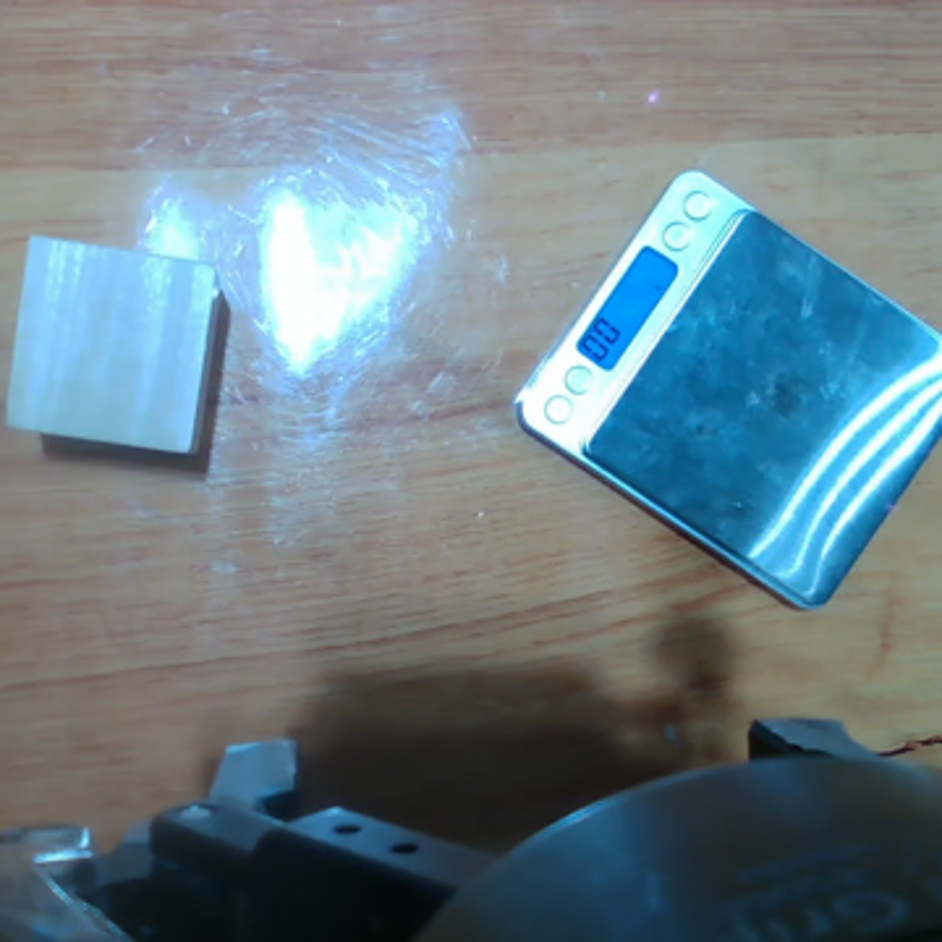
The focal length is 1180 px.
Question: Which direction, left or right, would you tug the scale at pixel 744,388 to get it farther from the middle of the image? Return JSON.
Answer: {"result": "right"}

Question: In photo terms, if a rope tied to the block at pixel 116,336 is pulled rightwards, does the block at pixel 116,336 move toward the centre or away from the centre? Return JSON.
Answer: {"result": "toward the centre"}

Question: After setting the jaws for the block at pixel 116,336 and then reaching for the scale at pixel 744,388, is the jaw gap too wide or too narrow? Return JSON.
Answer: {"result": "too narrow"}

Question: If held right in front of the wrist camera, which would block less of the view, the scale at pixel 744,388 or the block at pixel 116,336? Return JSON.
Answer: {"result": "the block"}

